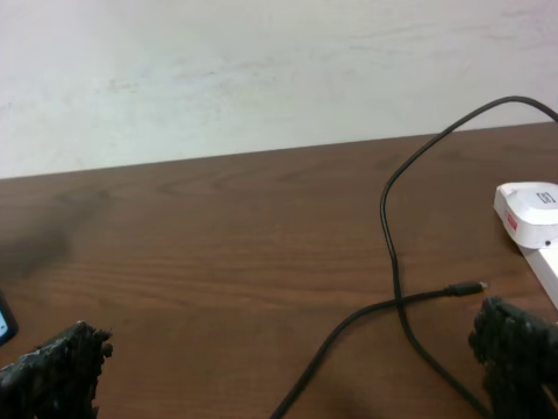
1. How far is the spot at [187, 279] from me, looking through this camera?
37.9 centimetres
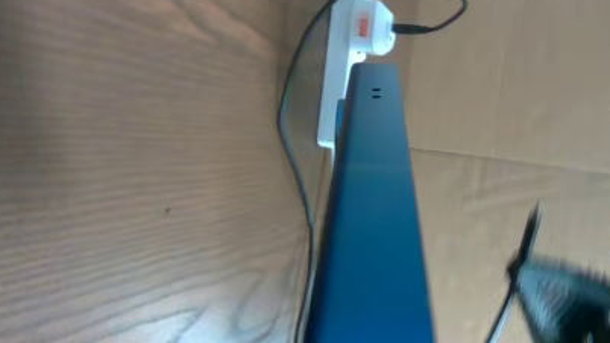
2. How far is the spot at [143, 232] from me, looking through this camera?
28.9 centimetres
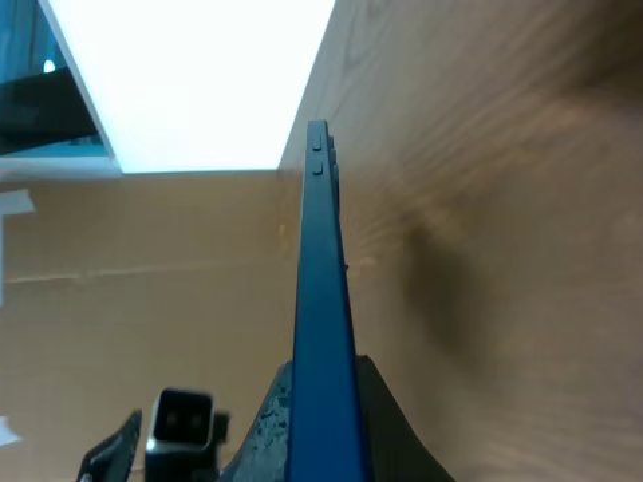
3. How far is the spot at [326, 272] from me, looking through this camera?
9.4 centimetres
